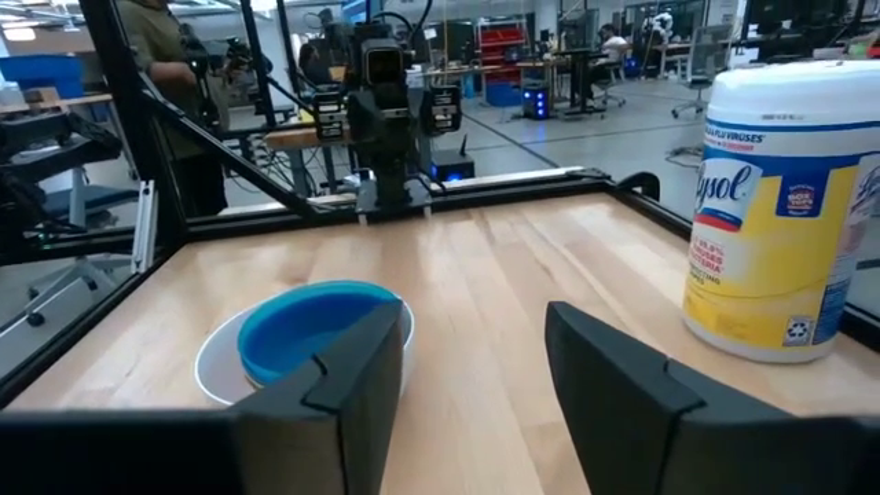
How far must the end effector move forward until its tips are level with the teal bowl located at (315, 327)?
8.9 inches
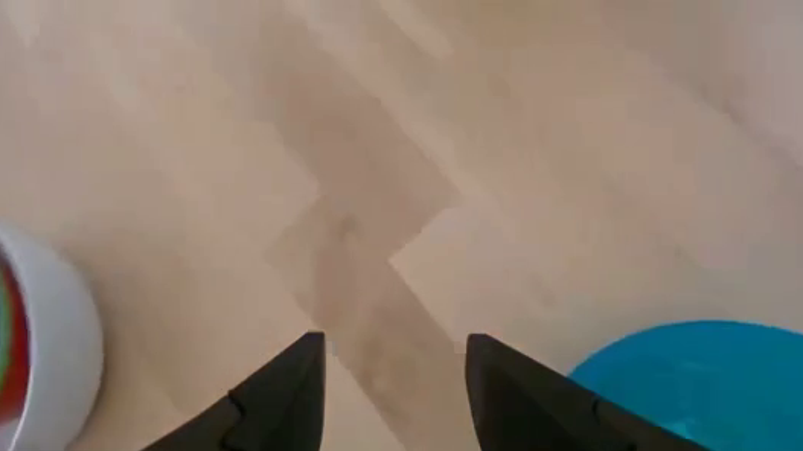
How far must the end effector move forward until its tips are level with the teal bowl located at (715, 387)?
2.0 inches
